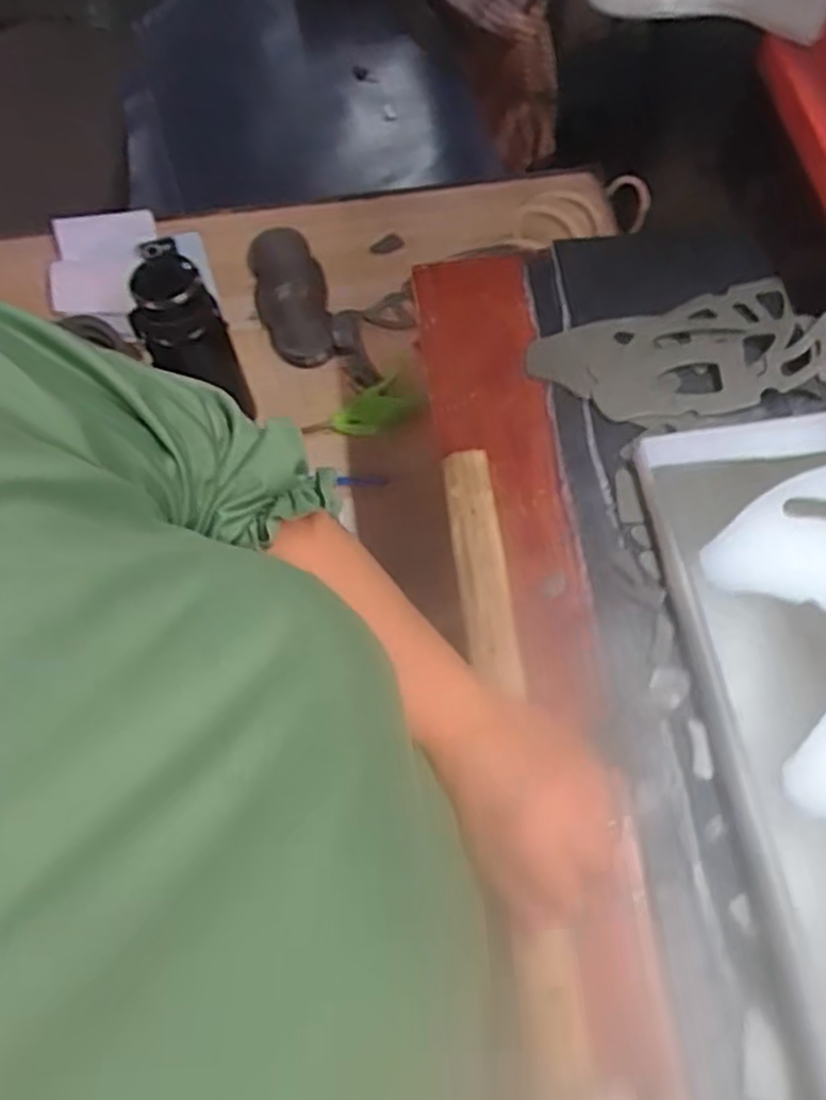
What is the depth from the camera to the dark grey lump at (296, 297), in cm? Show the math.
Edge pixels: (278, 227), (304, 368)
Actual size across the view ≈ 16.8 cm
Size in pixels = √((304 - 278)² + (368 - 227)²) = 143 px
Focal length ≈ 850 px
Depth = focal length × actual size / size in pixels = 850 × 16.8 / 143 = 99.9 cm
